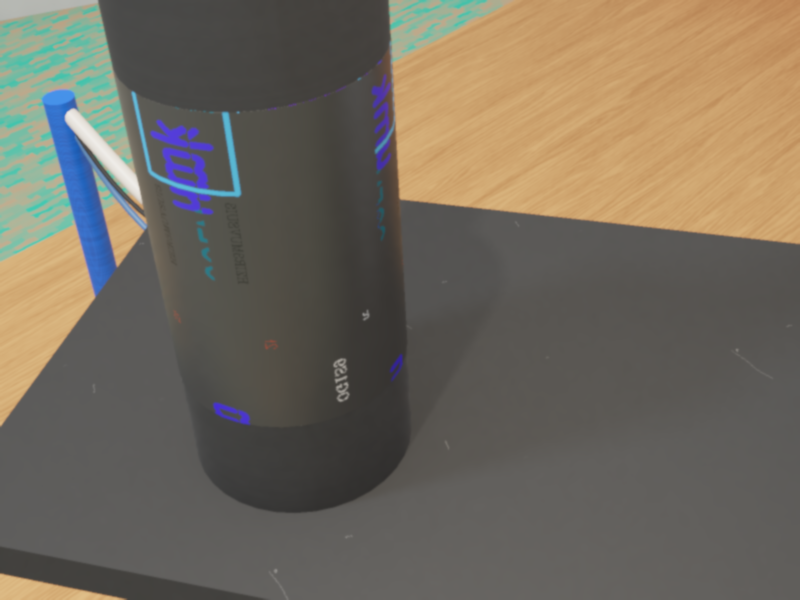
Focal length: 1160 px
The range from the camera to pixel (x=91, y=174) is 80.1 cm.
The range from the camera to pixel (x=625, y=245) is 48.7 cm.
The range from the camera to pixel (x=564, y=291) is 46.5 cm.
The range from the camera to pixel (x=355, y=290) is 33.3 cm.
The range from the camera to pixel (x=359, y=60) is 29.4 cm.
